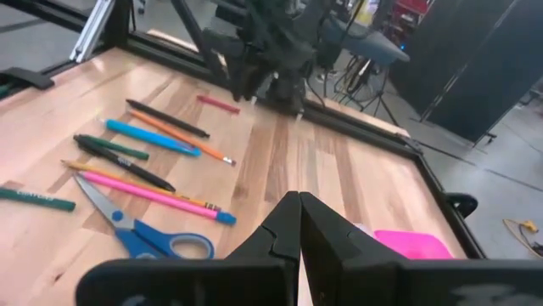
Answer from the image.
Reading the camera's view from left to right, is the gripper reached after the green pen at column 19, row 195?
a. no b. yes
b
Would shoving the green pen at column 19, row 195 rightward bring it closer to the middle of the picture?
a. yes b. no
a
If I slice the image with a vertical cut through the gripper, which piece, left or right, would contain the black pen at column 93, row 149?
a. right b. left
b
